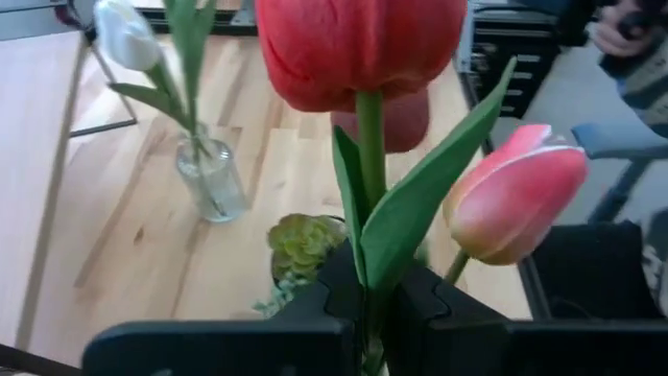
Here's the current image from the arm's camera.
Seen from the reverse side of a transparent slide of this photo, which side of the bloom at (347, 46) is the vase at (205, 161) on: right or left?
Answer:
Right.
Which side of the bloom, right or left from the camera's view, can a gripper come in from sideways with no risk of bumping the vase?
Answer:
Right.
